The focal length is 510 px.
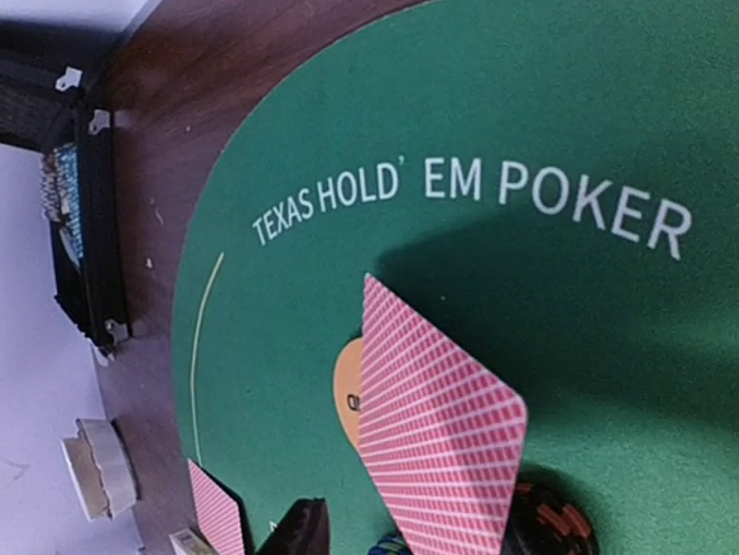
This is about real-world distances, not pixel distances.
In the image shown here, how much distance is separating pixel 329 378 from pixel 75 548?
0.790m

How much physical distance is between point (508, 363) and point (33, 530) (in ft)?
2.775

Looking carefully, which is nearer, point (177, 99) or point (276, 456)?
point (276, 456)

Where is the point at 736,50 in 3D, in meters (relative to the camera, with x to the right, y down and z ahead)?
(0.068, -0.041, 0.070)

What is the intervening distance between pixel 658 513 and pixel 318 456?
0.137 meters

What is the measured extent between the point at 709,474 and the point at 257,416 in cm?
19.8

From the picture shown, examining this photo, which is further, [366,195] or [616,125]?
[366,195]

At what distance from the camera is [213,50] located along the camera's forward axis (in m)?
0.226

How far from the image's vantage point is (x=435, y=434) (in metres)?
0.107

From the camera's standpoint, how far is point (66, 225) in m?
0.522

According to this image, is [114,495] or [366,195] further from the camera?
[114,495]

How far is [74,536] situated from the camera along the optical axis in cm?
66.3

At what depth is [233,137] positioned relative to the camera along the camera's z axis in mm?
214

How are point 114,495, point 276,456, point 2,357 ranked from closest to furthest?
point 276,456
point 114,495
point 2,357

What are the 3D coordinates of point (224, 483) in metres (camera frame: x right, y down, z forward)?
(-0.092, 0.130, 0.295)

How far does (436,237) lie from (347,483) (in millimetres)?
108

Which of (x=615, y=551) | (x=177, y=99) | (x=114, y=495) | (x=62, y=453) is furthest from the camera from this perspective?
(x=62, y=453)

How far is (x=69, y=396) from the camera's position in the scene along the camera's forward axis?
659mm

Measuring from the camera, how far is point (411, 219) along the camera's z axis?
0.461 feet

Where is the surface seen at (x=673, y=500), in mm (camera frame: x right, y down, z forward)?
(67, 51, 92)

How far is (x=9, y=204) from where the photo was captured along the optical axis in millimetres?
584

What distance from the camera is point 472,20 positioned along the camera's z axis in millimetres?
114

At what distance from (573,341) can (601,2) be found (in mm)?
75
